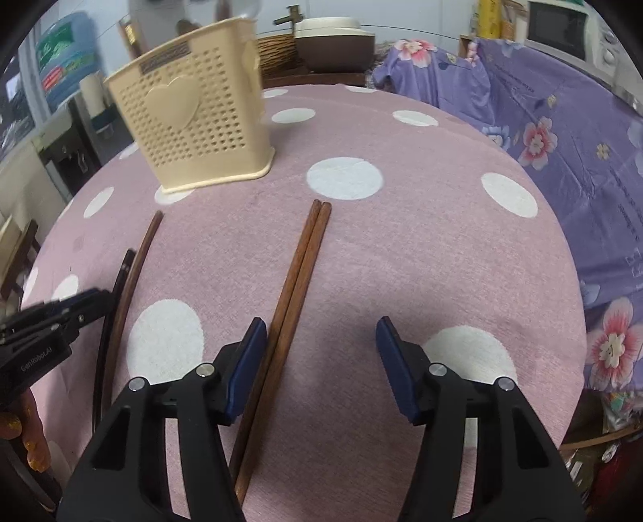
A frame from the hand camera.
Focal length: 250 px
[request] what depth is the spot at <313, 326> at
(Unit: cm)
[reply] 13.3 cm.
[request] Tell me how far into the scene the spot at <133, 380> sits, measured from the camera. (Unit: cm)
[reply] 6.1 cm.
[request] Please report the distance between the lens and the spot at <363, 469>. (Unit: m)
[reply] 0.084 m.
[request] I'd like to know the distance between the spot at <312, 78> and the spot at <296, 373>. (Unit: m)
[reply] 0.749 m.
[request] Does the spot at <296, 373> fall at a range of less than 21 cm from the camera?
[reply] Yes.
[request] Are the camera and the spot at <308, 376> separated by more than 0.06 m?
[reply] Yes.
